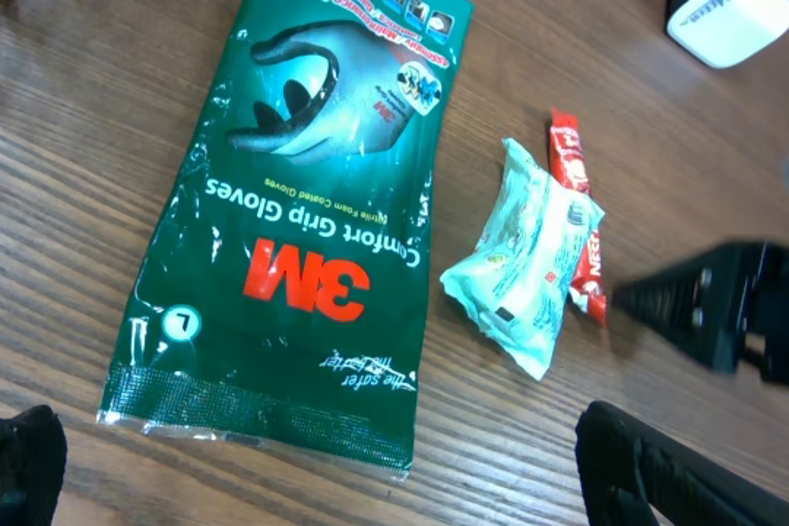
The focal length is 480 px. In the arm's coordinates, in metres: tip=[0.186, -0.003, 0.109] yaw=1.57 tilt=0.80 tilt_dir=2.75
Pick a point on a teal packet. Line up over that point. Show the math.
Teal packet: at (266, 358)
Going straight down, the gripper lands at: (224, 410)
Offset right in the image ≈ 0.017 m
Offset up in the image ≈ 0.022 m
Image right, in the arm's axes = (cos(yaw), sin(yaw)) = (cos(1.57), sin(1.57)) = (0.001, 1.000)
Image up, in the arm's axes = (-sin(yaw), cos(yaw)) = (-1.000, 0.001)
Move = offset right * image right + offset up * image up = 0.017 * (0.001, 1.000) + 0.022 * (-1.000, 0.001) = (-0.022, 0.017) m
Goal = tip + move = (0.186, -0.003) + (-0.022, 0.017) = (0.164, 0.014) m
Length of the move = sqrt((-0.022)^2 + 0.017^2) = 0.028 m
Lined up before the move (within 0.02 m)? 0.028 >= 0.02, so no
